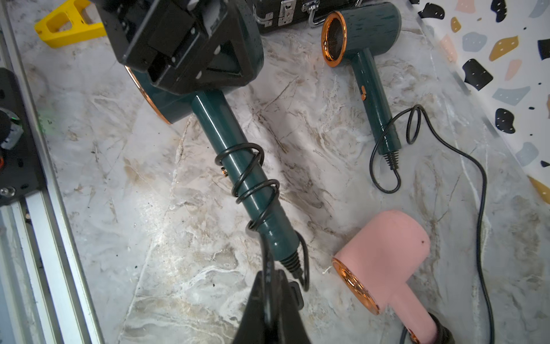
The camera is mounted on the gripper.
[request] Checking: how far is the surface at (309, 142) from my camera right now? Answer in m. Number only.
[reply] 0.329
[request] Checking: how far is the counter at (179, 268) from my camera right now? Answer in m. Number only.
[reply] 0.276
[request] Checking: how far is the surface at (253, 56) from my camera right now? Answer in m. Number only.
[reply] 0.153
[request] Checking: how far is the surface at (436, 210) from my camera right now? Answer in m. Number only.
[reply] 0.324
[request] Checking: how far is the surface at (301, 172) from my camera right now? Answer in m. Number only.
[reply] 0.318
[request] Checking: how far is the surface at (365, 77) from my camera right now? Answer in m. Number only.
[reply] 0.320
